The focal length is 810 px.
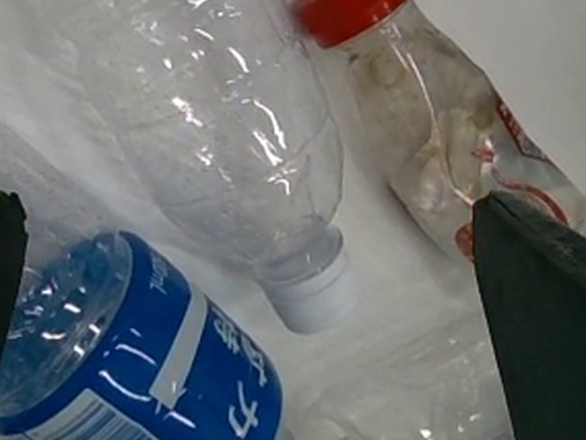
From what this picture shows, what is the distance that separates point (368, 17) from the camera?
270 millimetres

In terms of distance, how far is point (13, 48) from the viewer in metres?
0.240

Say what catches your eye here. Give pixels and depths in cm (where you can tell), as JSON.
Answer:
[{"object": "blue-labelled bottle", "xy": [141, 381], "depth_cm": 21.3}, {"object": "large clear bottle", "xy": [131, 32]}, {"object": "red-capped bottle", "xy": [450, 122], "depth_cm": 29.9}]

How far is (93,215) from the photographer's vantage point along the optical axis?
0.863 ft

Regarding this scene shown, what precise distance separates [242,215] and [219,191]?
0.011 m

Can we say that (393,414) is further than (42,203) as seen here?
Yes

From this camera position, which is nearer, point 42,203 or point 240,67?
point 240,67

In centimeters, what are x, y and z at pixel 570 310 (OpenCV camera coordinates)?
(3.5, 1.1, 10.5)

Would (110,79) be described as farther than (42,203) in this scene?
No

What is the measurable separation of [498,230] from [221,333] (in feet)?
0.388

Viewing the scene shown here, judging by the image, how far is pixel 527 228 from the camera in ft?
0.411

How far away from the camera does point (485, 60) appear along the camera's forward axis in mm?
350

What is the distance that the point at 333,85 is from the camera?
308 millimetres

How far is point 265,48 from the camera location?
0.230 metres

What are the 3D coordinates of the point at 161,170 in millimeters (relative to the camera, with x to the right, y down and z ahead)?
(-38, -15, 234)

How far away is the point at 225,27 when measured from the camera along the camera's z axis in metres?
0.224

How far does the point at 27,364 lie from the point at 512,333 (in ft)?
0.437
